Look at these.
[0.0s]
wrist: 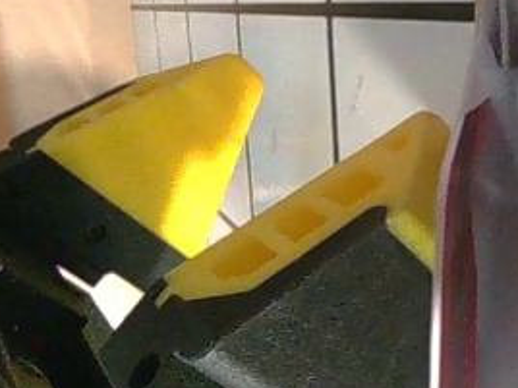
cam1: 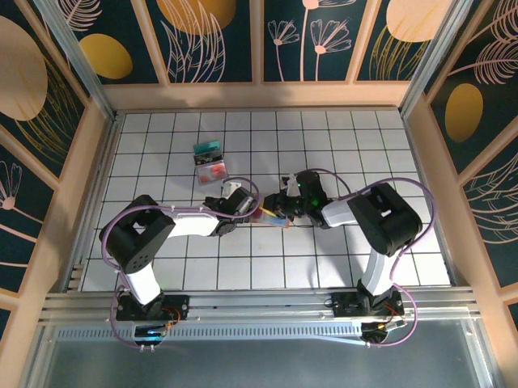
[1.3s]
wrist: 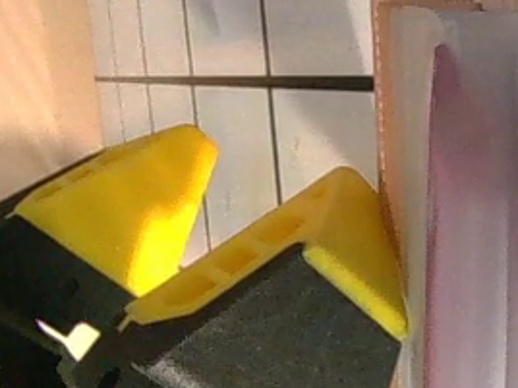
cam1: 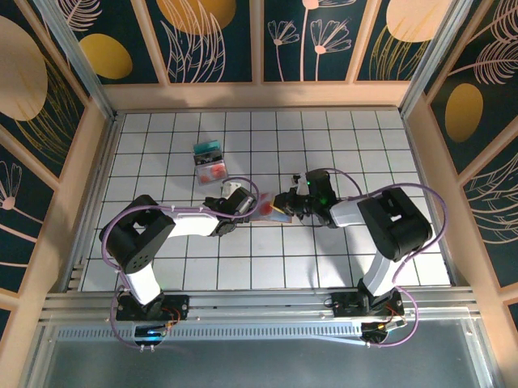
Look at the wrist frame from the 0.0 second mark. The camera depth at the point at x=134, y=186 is 9.0 in.
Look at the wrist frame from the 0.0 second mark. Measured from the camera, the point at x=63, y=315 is 7.0 in away.
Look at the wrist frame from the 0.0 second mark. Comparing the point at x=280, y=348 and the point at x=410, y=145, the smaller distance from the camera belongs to the point at x=280, y=348.
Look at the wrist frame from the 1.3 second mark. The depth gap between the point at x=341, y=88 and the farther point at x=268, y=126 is 2.3 in.
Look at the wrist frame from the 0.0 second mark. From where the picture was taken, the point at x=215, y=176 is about 9.4 in away.
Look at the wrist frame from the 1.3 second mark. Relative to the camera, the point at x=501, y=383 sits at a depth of 5.2 in.
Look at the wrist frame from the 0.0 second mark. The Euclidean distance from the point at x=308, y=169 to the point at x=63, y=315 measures 3.9 in.
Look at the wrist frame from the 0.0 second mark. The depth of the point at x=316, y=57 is 9.1 in.
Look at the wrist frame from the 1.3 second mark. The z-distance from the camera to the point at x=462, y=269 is 5.2 in.
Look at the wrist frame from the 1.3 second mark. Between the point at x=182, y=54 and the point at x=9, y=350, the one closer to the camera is the point at x=9, y=350.
